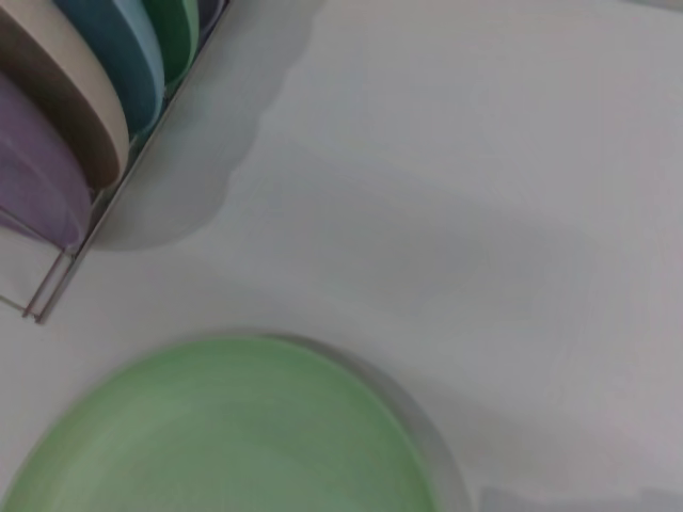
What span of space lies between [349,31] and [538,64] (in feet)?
0.38

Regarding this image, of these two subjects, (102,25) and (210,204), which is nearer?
(102,25)

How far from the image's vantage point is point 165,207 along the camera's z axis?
1.198 ft

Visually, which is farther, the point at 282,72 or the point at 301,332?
the point at 282,72

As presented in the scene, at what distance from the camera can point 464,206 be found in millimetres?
322

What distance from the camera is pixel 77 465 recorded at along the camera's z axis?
11.91 inches

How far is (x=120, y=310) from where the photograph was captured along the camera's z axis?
34.1cm

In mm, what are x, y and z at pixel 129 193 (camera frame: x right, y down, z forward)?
(-127, -37, 375)

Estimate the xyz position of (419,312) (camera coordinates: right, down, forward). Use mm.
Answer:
(33, 26, 302)

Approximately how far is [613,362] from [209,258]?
20.2 centimetres

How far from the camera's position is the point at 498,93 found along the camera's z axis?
348mm

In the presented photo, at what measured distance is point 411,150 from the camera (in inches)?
13.58

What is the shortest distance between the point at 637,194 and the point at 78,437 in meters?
0.28

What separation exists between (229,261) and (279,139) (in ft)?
0.26

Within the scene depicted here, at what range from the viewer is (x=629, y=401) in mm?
266

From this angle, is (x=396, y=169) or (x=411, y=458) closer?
(x=411, y=458)

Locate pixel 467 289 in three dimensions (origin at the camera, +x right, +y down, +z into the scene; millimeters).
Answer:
(56, 15, 302)

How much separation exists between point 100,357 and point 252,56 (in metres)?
0.20

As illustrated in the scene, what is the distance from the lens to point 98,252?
361 mm

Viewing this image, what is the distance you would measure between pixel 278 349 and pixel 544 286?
0.413 feet

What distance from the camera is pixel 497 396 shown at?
0.910 feet
